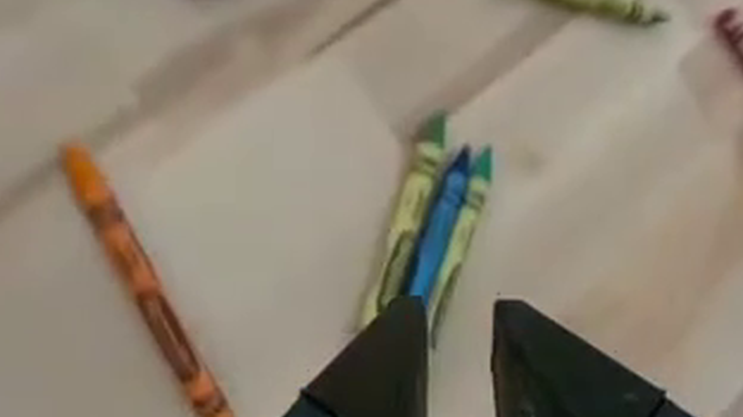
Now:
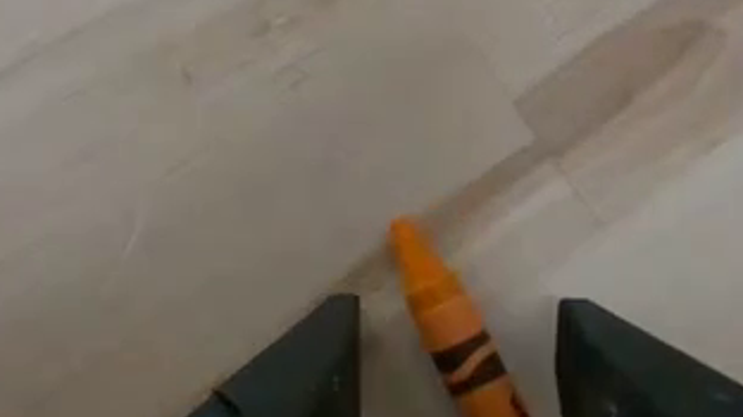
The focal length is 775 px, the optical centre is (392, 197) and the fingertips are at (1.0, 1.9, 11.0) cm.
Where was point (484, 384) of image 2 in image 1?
[115, 225]
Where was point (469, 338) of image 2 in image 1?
[105, 200]
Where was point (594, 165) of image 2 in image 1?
[171, 116]
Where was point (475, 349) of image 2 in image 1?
[108, 206]
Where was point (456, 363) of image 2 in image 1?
[99, 213]
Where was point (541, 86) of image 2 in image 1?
[145, 74]
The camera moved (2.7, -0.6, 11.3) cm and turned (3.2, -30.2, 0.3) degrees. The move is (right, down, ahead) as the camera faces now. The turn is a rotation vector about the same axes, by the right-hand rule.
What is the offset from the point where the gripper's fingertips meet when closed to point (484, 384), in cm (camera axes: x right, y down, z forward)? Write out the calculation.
Match in image 1: (115, 225)
Lens distortion: small
Without the rotation = (115, 225) rotated by (-3.2, 30.2, -0.3) degrees = (536, 268)
Shift in y = 268 - 384 = -116 px
Pixels from centre = 268 - 197 = 71 px
Depth = (focal length * move down - pixels from centre * move ahead) / shift = (775 * (-0.6) - 71 * 11.3) / (-116) = (-465 - 802.3) / (-116) = -1267.3 / (-116) = 10.9 cm
Right of the camera = (x - centre x) * depth / focal length = (484 - 392) * 10.9 / 775 = 1.3 cm
Down from the camera = (y - centre y) * depth / focal length = (384 - 197) * 10.9 / 775 = 2.6 cm
Offset = (right, down, depth) - fingertips = (1.3, 2.6, 10.9) - (1.0, 1.9, 11.0) = (0.3, 0.7, -0.1) cm
Would the fingertips close on that exact spot? yes
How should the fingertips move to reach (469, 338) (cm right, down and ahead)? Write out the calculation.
Match in image 1: (105, 200)
Lens distortion: small
Without the rotation = (105, 200) rotated by (-3.2, 30.2, -0.3) degrees = (527, 244)
Shift in y = 244 - 338 = -94 px
Pixels from centre = 244 - 197 = 47 px
Depth = (focal length * move down - pixels from centre * move ahead) / shift = (775 * (-0.6) - 47 * 11.3) / (-94) = (-465 - 531.1) / (-94) = -996.1 / (-94) = 10.6 cm
Right of the camera = (x - centre x) * depth / focal length = (469 - 392) * 10.6 / 775 = 1.1 cm
Down from the camera = (y - centre y) * depth / focal length = (338 - 197) * 10.6 / 775 = 1.9 cm
Offset = (right, down, depth) - fingertips = (1.1, 1.9, 10.6) - (1.0, 1.9, 11.0) = (0.1, 0.0, -0.4) cm
Would the fingertips close on that exact spot? yes
